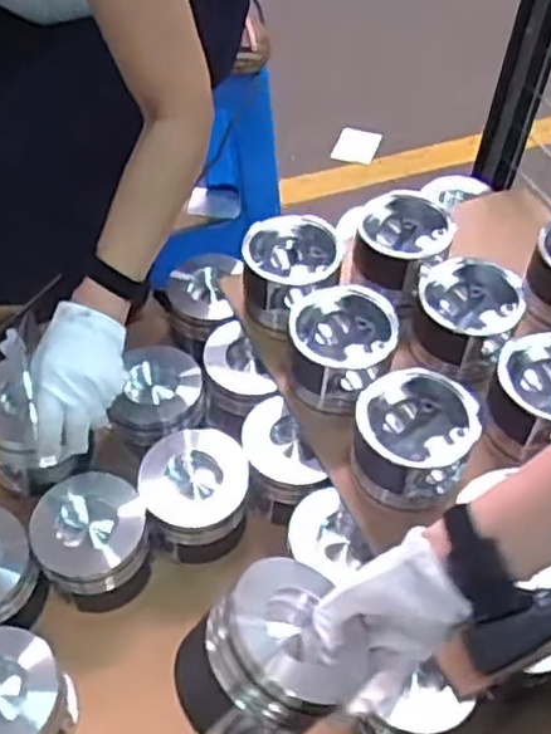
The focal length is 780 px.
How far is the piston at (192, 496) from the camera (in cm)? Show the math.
Opposite edges: (193, 428), (192, 563)
True span ≈ 14.5 cm
Span in the image = √((193 − 192)² + (563 − 428)²) = 135 px
Distance = focal length × true span / span in the image = 780 × 14.5 / 135 = 83.8 cm
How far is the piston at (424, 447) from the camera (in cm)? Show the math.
Opposite edges: (416, 367), (416, 510)
True span ≈ 14.1 cm
Span in the image = 510 − 367 = 143 px
Distance = focal length × true span / span in the image = 780 × 14.1 / 143 = 76.9 cm
